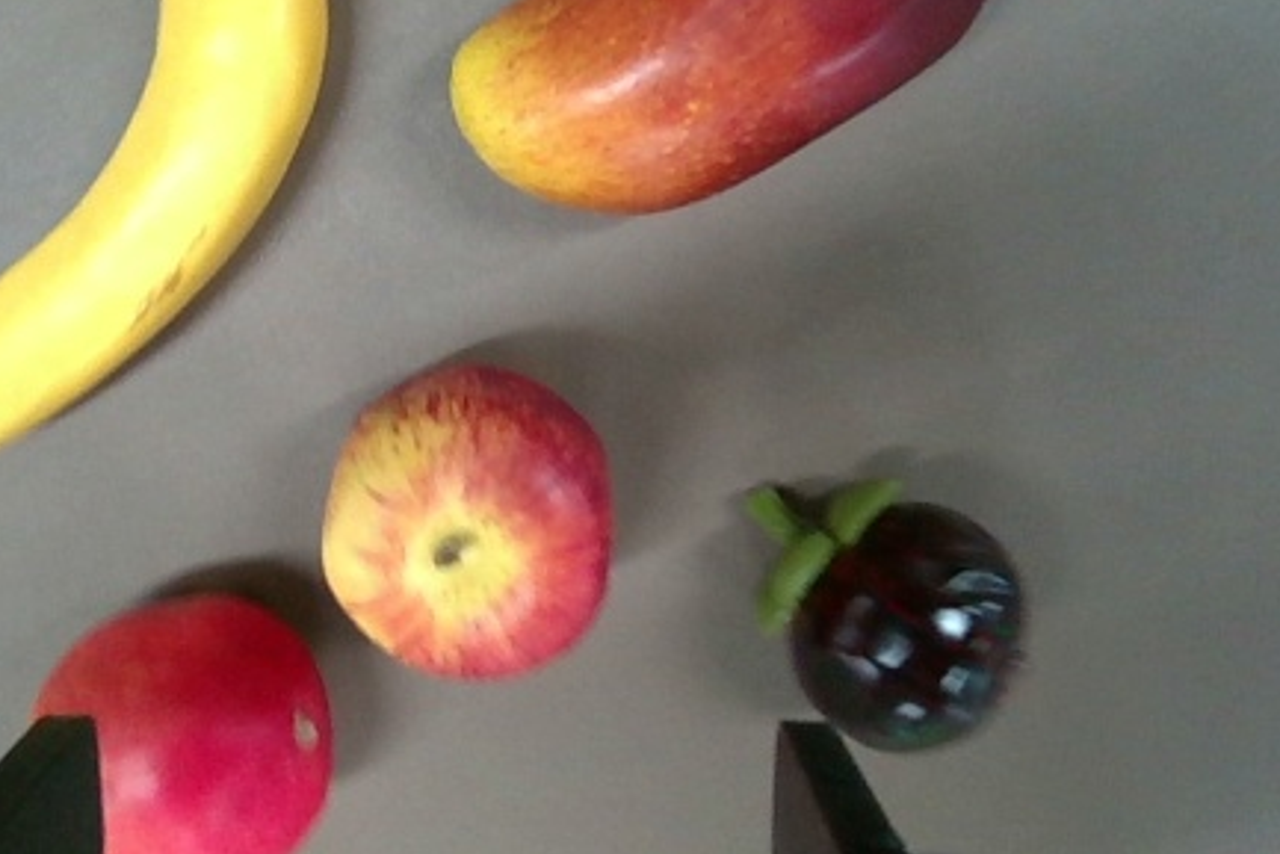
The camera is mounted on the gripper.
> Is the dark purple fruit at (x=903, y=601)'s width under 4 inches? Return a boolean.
true
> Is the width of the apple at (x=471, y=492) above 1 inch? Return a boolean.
true
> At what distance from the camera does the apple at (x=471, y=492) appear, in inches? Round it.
About 10 inches.
